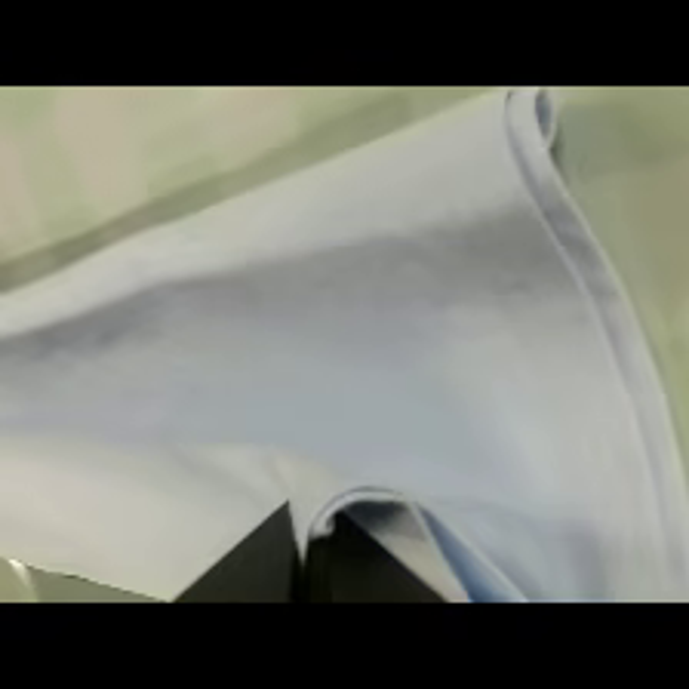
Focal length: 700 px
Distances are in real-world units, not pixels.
Question: Checking: how far is point (219, 576) from point (349, 130)?
Answer: 0.139 meters.

Question: i need the depth for point (349, 130)
Answer: 0.213 meters.

Question: Along the viewing direction, how far away is point (99, 130)?
Answer: 0.282 meters.

